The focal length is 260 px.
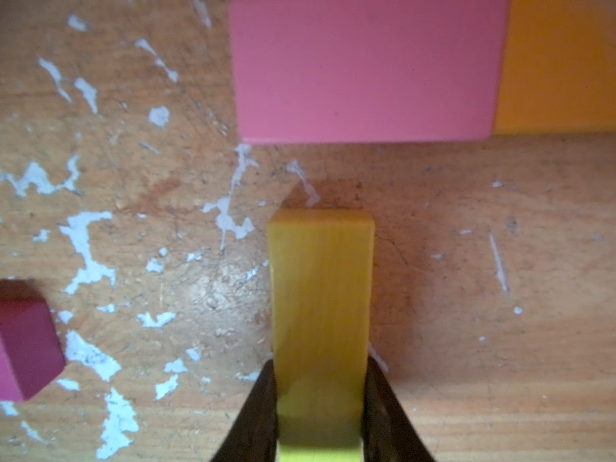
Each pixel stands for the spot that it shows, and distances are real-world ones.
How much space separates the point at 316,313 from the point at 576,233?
3.47 inches

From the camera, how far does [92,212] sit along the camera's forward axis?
0.093 meters

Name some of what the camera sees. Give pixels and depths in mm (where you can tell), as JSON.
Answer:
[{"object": "orange block", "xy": [582, 63], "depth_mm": 55}, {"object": "pink block", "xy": [362, 68]}]

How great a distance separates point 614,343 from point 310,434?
0.370ft

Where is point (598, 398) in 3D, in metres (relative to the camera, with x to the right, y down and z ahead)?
(0.112, 0.060, 0.095)

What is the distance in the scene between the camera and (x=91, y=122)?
0.279 ft

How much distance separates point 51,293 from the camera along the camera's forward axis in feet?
0.338

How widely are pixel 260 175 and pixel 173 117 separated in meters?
0.031

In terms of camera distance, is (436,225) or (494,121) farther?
(436,225)

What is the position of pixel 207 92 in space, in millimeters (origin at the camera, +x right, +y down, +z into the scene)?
(-30, -39, 79)

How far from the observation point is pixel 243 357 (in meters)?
0.103

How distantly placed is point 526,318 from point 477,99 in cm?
7.6

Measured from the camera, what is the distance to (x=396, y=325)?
0.094 metres

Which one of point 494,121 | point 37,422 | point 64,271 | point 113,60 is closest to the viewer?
point 494,121

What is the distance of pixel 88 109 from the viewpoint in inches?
3.31

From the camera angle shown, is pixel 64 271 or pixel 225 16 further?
pixel 64 271

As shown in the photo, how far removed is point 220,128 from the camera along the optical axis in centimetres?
8.2

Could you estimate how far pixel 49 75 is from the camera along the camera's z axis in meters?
0.083
